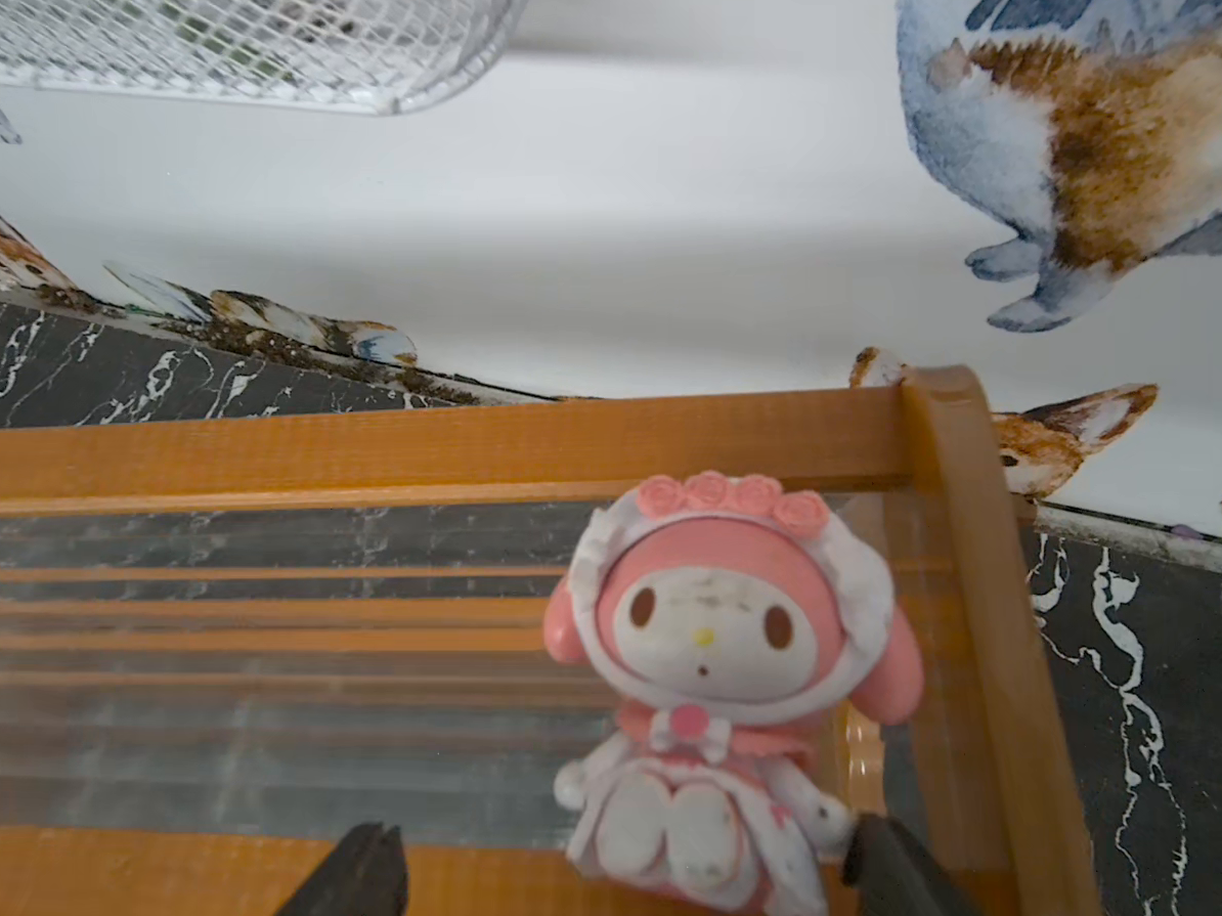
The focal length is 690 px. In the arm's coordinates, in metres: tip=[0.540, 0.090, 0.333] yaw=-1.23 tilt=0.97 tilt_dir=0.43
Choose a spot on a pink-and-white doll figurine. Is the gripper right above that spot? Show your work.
Pink-and-white doll figurine: pixel (719, 683)
Spot straight below the gripper: (631, 855)
Gap right in the image ~ 0.013 m
Gap up in the image ~ 0.021 m
Image right, in the arm's axes = (cos(yaw), sin(yaw)) = (cos(-1.23), sin(-1.23)) = (0.334, -0.942)
Image up, in the arm's axes = (-sin(yaw), cos(yaw)) = (0.942, 0.334)
Move = gap right * image right + gap up * image up = 0.013 * (0.334, -0.942) + 0.021 * (0.942, 0.334) = (0.024, -0.005) m
Target = tip + move = (0.540, 0.090) + (0.024, -0.005) = (0.564, 0.085) m
Length of the move = sqrt(0.024**2 + (-0.005)**2) = 0.025 m
Lined up (within 0.02 m)? 0.025 >= 0.02, so no
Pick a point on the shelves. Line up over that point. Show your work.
Shelves: pixel (310, 452)
Spot straight below the gripper: (631, 855)
Gap right in the image ~ -0.079 m
Gap up in the image ~ 0.078 m
Image right, in the arm's axes = (cos(yaw), sin(yaw)) = (cos(-1.23), sin(-1.23)) = (0.334, -0.942)
Image up, in the arm's axes = (-sin(yaw), cos(yaw)) = (0.942, 0.334)
Move = gap right * image right + gap up * image up = -0.079 * (0.334, -0.942) + 0.078 * (0.942, 0.334) = (0.047, 0.100) m
Target = tip + move = (0.540, 0.090) + (0.047, 0.100) = (0.587, 0.190) m
Length of the move = sqrt(0.047**2 + 0.100**2) = 0.110 m
Lined up already (within 0.02 m)? 0.110 >= 0.02, so no
